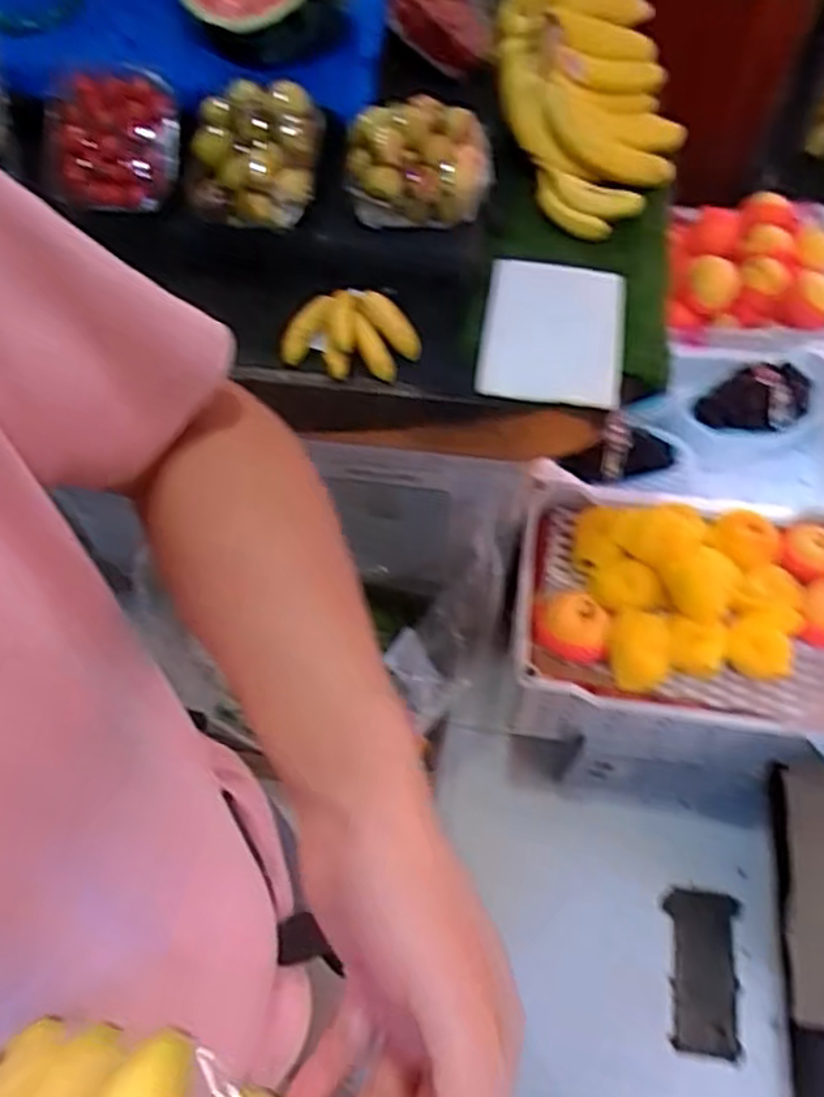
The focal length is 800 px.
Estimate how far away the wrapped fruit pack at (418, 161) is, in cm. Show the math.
Edges: (344, 165), (492, 166)
Physical span ≈ 15.7 cm
Apparent span = √((492 − 344)² + (166 − 165)²) = 148 px
Distance = focal length × physical span / apparent span = 800 × 15.7 / 148 = 84.9 cm
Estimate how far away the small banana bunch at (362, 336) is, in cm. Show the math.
Edges: (282, 334), (421, 343)
Physical span ≈ 15.1 cm
Apparent span = √((421 − 282)² + (343 − 334)²) = 139 px
Distance = focal length × physical span / apparent span = 800 × 15.1 / 139 = 86.9 cm
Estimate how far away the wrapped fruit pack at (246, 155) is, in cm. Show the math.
Edges: (254, 82), (254, 228)
Physical span ≈ 15.3 cm
Apparent span = 228 − 82 = 146 px
Distance = focal length × physical span / apparent span = 800 × 15.3 / 146 = 83.8 cm
